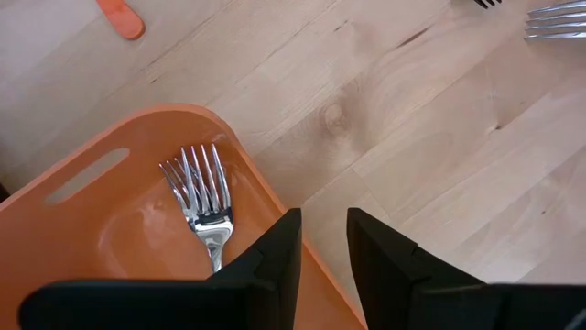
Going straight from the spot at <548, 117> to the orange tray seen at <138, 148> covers twenty-eight centimetres.
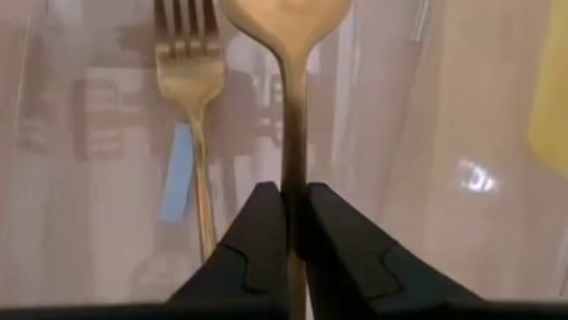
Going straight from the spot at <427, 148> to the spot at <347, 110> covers four centimetres.
